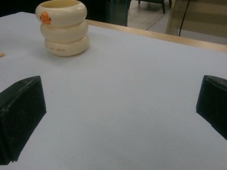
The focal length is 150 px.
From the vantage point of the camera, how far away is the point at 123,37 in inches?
16.71

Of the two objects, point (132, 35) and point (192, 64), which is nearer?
point (192, 64)

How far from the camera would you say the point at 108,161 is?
166 mm

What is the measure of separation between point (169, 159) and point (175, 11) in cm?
152.1

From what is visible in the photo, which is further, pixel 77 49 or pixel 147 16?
pixel 147 16

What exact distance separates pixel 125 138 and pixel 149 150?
0.030 meters

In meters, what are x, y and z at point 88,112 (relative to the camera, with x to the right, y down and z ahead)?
(-0.036, 0.039, 0.219)

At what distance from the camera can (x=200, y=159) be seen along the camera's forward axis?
0.167 meters

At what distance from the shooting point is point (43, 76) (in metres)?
0.283

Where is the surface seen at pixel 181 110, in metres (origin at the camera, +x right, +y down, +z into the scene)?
(0.097, 0.037, 0.221)

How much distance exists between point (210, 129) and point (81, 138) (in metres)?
0.163

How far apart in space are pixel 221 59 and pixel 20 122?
391mm

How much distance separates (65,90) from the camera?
0.255 m

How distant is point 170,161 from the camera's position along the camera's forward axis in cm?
16.6

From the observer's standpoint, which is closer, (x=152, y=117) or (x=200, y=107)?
(x=200, y=107)

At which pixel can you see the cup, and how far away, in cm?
(64, 27), 29.9 cm

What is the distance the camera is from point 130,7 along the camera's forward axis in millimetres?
3496

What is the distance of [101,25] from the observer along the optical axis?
1.843 ft
